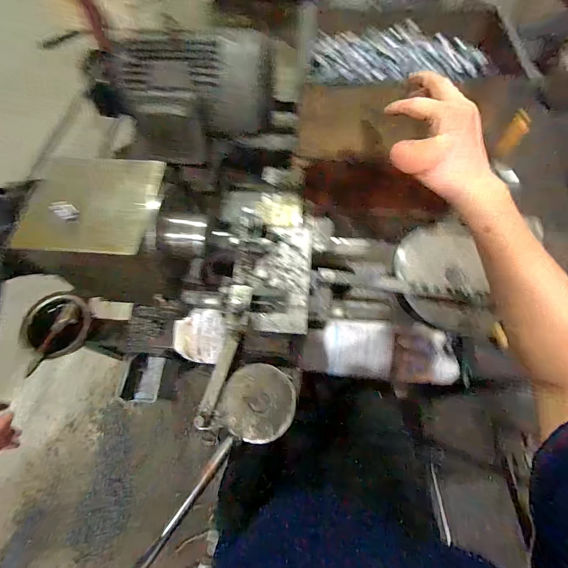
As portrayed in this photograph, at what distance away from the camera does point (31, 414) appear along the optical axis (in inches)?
46.83

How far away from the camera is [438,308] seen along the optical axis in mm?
535

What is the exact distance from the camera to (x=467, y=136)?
0.300 meters

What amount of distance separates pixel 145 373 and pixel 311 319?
0.396 meters

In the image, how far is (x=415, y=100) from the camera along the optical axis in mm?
321

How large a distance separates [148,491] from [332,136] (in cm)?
132.3

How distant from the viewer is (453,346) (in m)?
0.635

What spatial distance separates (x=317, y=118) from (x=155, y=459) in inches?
50.31

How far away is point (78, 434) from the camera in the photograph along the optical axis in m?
1.248

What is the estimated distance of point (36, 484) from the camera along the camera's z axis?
43.70 inches

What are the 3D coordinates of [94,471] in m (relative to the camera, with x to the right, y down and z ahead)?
(-0.701, 0.693, 1.206)

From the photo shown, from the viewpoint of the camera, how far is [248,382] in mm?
461

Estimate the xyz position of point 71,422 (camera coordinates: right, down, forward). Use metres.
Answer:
(-0.816, 0.530, 1.244)

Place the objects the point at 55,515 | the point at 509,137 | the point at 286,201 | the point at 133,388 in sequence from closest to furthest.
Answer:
the point at 286,201, the point at 133,388, the point at 509,137, the point at 55,515

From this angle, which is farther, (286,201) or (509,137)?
(509,137)

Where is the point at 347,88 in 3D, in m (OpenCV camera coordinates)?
(0.109, -0.336, 0.548)

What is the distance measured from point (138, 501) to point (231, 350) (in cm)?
108.1

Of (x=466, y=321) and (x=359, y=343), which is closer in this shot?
(x=466, y=321)

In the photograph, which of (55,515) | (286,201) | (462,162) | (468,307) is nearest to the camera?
(462,162)

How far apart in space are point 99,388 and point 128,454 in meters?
0.292

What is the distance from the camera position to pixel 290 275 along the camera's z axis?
0.496m

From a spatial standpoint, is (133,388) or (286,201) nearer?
(286,201)

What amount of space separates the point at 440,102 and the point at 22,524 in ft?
5.153
